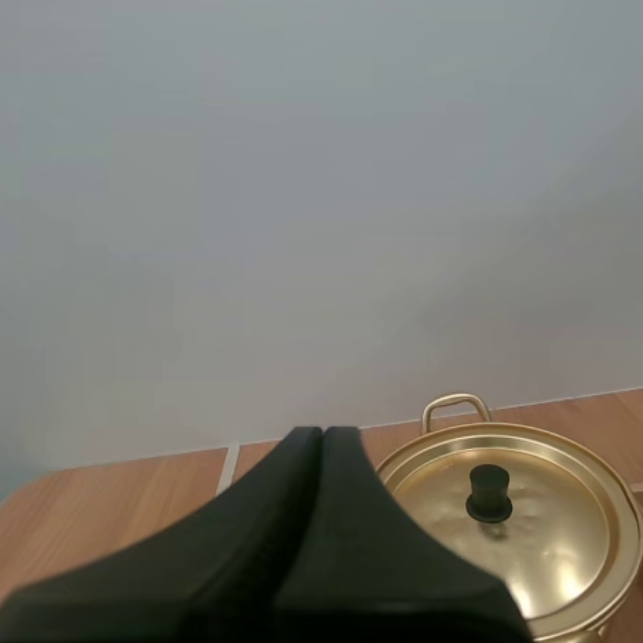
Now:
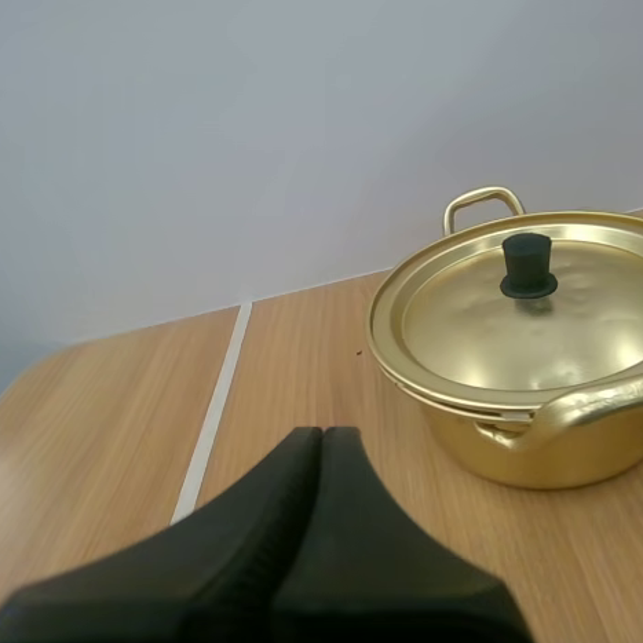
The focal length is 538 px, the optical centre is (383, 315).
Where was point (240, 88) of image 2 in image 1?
[257, 275]
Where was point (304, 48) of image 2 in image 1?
[317, 251]
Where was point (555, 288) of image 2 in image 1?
[510, 514]
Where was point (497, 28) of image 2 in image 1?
[478, 251]
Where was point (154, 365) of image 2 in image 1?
[143, 506]
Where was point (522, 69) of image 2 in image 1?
[496, 282]
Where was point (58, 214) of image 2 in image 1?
[74, 357]
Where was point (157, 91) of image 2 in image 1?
[185, 270]
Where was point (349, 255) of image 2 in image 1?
[333, 413]
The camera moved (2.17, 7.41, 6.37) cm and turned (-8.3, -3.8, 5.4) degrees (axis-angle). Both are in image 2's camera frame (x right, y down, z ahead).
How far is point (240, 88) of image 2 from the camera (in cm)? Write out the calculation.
Match in image 1: (257, 275)
Lens distortion: small
Without the rotation = (257, 275) rotated by (8.3, 3.8, -5.4) degrees = (285, 207)
Disparity in y = 207 - 88 = 119 px
Pixels from centre = 207 - 315 = -108 px
Depth = (focal length * move down - pixels from centre * move ahead) / disparity = (538 * 7.41 - (-108) * 6.37) / 119 = (3986.58 - (-687.96)) / 119 = 4674.54 / 119 = 39.3 cm
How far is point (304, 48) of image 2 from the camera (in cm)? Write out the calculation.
Match in image 1: (317, 251)
Lens distortion: small
Without the rotation = (317, 251) rotated by (8.3, 3.8, -5.4) degrees = (342, 176)
Disparity in y = 176 - 48 = 128 px
Pixels from centre = 176 - 315 = -139 px
Depth = (focal length * move down - pixels from centre * move ahead) / disparity = (538 * 7.41 - (-139) * 6.37) / 128 = (3986.58 - (-885.43)) / 128 = 4872.01 / 128 = 38.1 cm
